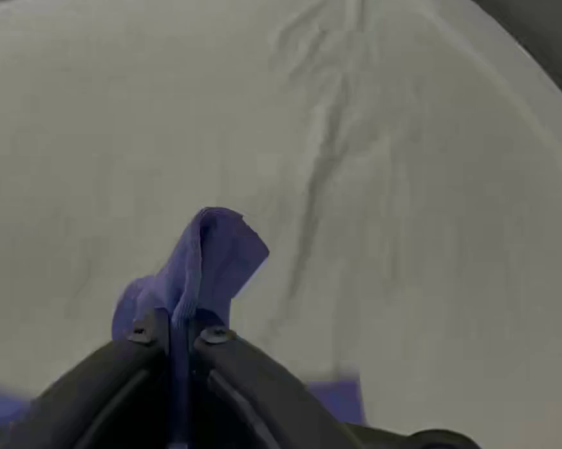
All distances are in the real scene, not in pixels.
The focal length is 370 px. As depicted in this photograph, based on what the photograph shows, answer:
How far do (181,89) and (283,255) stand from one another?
1.066ft

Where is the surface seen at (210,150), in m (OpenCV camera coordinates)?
(-0.089, -0.094, 0.451)

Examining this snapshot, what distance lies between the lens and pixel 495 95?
21.84 inches

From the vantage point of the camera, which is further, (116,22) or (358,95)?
(116,22)

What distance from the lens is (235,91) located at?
527 millimetres

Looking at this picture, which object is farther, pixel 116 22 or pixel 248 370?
pixel 116 22

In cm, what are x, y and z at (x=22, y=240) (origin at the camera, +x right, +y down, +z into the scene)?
(-29.4, 3.1, 35.1)

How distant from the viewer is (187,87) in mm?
530

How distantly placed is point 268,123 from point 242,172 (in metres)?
0.10

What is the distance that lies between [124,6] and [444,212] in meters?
0.84

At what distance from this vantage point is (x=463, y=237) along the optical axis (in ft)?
1.30

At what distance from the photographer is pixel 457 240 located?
393mm

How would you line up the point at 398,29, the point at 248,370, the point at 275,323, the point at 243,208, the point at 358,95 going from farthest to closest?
the point at 398,29 > the point at 358,95 > the point at 243,208 > the point at 275,323 > the point at 248,370

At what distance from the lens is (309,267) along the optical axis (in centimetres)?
36.8

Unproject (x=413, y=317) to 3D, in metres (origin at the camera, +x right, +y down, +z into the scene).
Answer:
(0.130, 0.091, 0.343)

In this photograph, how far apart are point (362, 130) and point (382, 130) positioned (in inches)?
1.16

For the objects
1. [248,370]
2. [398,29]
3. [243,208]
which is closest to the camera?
[248,370]

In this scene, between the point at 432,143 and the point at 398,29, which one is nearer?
the point at 432,143

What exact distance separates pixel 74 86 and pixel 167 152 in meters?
0.27

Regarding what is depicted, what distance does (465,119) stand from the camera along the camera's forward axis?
0.51m

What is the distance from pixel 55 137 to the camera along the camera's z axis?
453 mm

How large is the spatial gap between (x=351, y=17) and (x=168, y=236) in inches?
24.50

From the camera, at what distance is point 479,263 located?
0.38 metres
